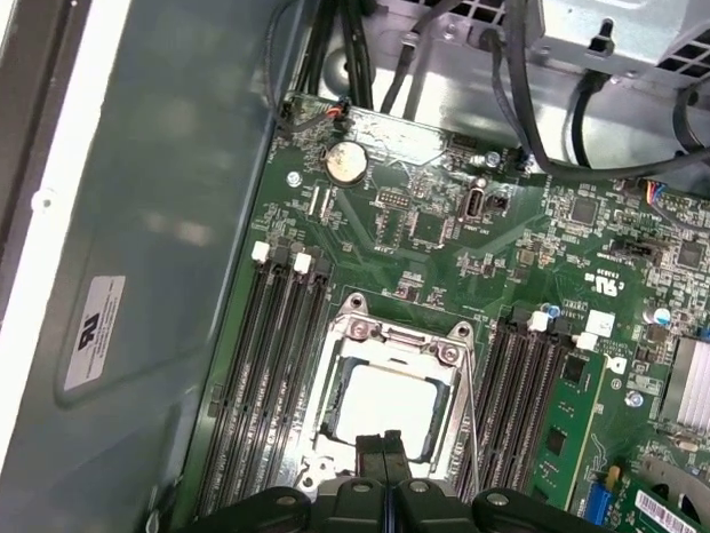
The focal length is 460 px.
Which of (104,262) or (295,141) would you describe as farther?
(295,141)

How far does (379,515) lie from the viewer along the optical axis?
0.094 meters

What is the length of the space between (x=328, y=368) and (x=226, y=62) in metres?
0.143

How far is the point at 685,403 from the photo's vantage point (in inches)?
8.48

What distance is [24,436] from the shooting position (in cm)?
10.0

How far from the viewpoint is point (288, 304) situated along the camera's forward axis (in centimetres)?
22.6

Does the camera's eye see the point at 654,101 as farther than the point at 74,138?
Yes

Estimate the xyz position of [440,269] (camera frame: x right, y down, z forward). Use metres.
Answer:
(0.043, 0.001, 0.229)

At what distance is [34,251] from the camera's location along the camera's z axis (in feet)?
0.262

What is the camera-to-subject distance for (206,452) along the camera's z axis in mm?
225

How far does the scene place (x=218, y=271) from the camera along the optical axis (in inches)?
8.32

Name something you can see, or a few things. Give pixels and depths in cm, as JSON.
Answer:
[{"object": "thin silver metal cpu cover", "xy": [393, 336], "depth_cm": 22.2}, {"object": "green circuit board", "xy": [448, 239], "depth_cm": 23.0}, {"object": "small square silver-grey cpu", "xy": [387, 400], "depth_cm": 21.9}]

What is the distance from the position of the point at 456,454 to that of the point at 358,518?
0.146 m

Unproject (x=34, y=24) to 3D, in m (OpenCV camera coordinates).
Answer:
(-0.057, -0.043, 0.080)

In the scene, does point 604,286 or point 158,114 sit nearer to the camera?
point 158,114

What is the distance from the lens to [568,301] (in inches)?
8.99

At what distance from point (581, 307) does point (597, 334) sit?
16 mm

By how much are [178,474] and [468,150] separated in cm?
22.0
